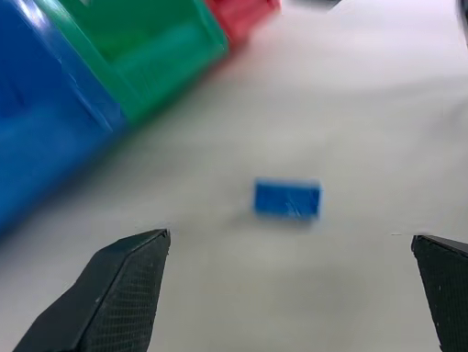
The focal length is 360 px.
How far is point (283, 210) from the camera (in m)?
0.183
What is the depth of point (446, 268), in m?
0.085
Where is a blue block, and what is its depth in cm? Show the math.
Position in the image: (287, 199)
Endpoints: (253, 198), (320, 201)
Size in pixels = √((320 - 253)² + (201 - 198)²) = 67 px
Real size ≈ 3.3 cm
Depth = focal length · real size / size in pixels = 360 · 3.3 / 67 = 17.7 cm
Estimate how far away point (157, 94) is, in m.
0.211
